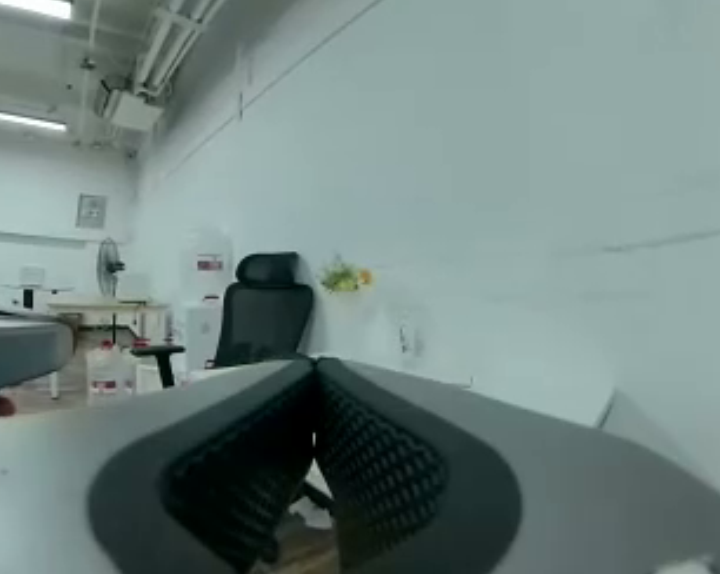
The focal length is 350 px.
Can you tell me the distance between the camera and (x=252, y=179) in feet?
6.380

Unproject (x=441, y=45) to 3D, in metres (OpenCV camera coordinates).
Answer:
(0.289, -0.772, 0.980)

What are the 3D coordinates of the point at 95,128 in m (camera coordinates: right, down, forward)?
(-3.945, -2.177, 4.037)

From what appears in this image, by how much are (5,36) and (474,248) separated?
467.5 centimetres

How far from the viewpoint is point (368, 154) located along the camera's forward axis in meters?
1.259

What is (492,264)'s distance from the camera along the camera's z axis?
95.6 centimetres

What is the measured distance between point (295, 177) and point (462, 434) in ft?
5.471

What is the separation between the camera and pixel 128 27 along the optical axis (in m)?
2.372

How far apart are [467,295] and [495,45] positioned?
0.735 metres

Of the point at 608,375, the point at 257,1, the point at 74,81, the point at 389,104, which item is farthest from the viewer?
the point at 74,81

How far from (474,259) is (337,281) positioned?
419 millimetres

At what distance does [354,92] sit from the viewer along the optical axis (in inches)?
51.09

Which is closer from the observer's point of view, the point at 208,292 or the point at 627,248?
the point at 627,248

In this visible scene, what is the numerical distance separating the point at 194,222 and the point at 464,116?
7.987 ft

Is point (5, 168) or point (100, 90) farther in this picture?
point (5, 168)

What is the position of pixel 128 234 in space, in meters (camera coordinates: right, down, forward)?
(-3.701, -0.698, 4.960)

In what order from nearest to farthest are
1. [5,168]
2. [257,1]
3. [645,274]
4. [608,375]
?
[645,274]
[608,375]
[257,1]
[5,168]

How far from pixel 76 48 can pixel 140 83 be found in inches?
42.69

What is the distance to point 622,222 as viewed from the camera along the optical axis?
0.712m

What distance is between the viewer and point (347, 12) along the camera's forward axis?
4.231 feet

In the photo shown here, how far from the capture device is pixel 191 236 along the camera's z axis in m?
2.029

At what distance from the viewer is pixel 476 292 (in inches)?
39.33

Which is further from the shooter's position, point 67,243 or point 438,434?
point 67,243
